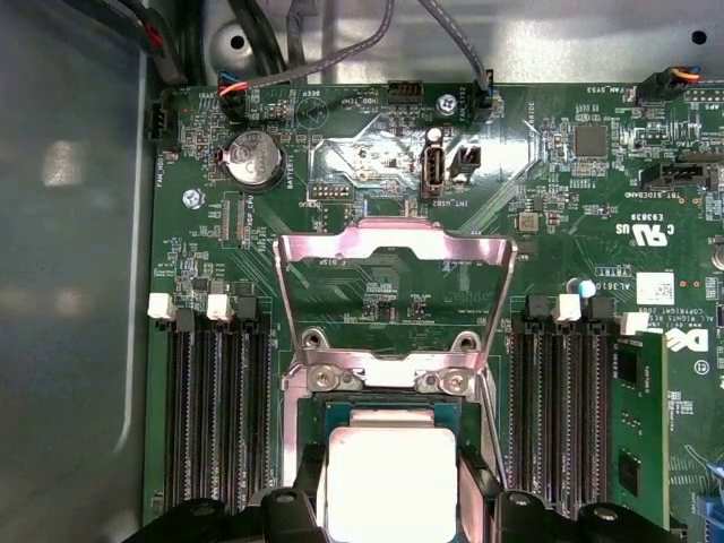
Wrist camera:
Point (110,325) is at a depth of 0.151 m.
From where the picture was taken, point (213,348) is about 0.163 m away.
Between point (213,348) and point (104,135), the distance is 0.080 m.
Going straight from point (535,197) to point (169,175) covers 0.138 m.
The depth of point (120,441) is 0.157 m.
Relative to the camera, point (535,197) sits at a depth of 0.163 m.
